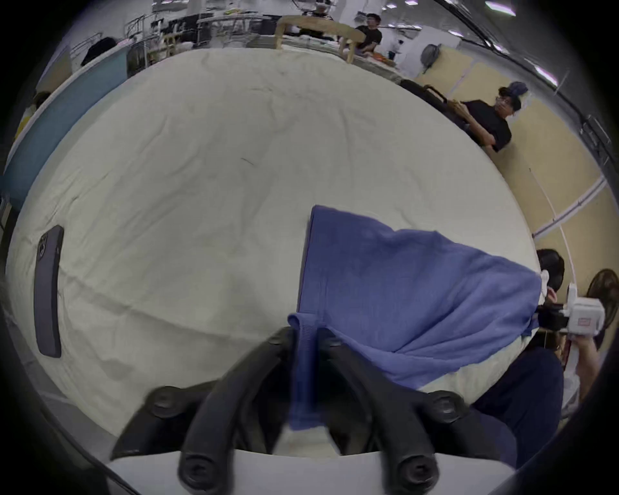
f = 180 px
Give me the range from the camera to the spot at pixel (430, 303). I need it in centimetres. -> Approximately 14.6 cm.
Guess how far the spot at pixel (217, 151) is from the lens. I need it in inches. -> Approximately 6.2 in.
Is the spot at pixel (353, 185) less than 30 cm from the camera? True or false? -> True.
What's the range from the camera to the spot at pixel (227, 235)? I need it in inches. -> Approximately 5.1 in.
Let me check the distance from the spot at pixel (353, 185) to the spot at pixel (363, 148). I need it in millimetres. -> Approximately 81 mm.
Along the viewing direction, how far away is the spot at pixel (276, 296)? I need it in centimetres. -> Approximately 12.4 cm.
